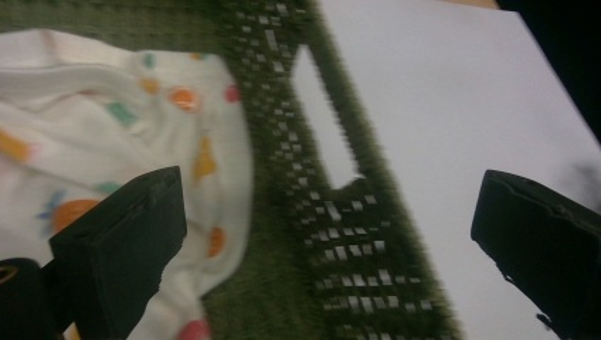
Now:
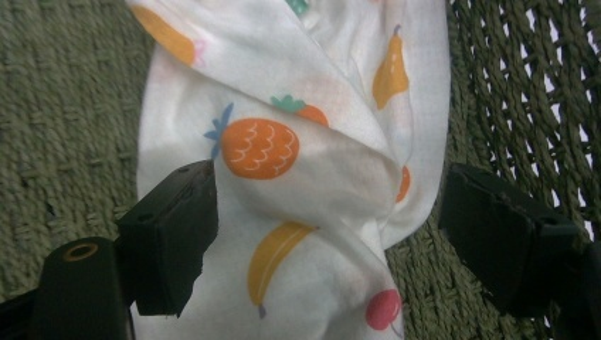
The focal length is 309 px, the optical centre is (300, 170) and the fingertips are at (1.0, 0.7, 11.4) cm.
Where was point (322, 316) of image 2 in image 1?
out of view
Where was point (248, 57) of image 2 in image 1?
[78, 154]
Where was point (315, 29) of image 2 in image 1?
[142, 132]
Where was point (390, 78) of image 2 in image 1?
[200, 165]
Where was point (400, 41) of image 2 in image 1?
[208, 140]
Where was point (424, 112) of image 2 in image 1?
[231, 188]
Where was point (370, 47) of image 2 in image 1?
[189, 143]
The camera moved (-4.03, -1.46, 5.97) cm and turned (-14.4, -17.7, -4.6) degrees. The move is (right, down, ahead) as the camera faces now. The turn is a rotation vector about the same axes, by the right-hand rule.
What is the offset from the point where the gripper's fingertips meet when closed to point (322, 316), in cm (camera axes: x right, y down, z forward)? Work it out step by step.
Same point in image 1: out of view, so can't triangulate
Depth ≈ 12.3 cm
Right of the camera = (x - centre x) · depth / focal length = (322 - 300) · 12.3 / 309 = 0.9 cm
Down from the camera = (y - centre y) · depth / focal length = (316 - 170) · 12.3 / 309 = 5.8 cm
Offset = (right, down, depth) - fingertips = (0.9, 5.8, 12.3) - (1.0, 0.7, 11.4) = (-0.1, 5.1, 0.9) cm
Between the fingers? no
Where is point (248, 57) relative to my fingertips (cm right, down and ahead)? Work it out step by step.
Same point in image 1: (78, 154)
Lens distortion: small
With the camera's turn undone = (78, 154) rotated by (14.4, 17.7, 4.6) degrees = (198, 69)
Parallax in x = 198 - 248 = -50 px
Pixels from centre = 198 - 300 = -102 px
Depth = (focal length · move right - pixels from centre · move ahead) / parallax = (309 · (-4.03) - (-102) · 5.97) / (-50) = (-1245.27 - (-608.94)) / (-50) = -636.33 / (-50) = 12.7 cm
Right of the camera = (x - centre x) · depth / focal length = (248 - 300) · 12.7 / 309 = -2.1 cm
Down from the camera = (y - centre y) · depth / focal length = (57 - 170) · 12.7 / 309 = -4.6 cm
Offset = (right, down, depth) - fingertips = (-2.1, -4.6, 12.7) - (1.0, 0.7, 11.4) = (-3.1, -5.3, 1.3) cm
Between the fingers? no
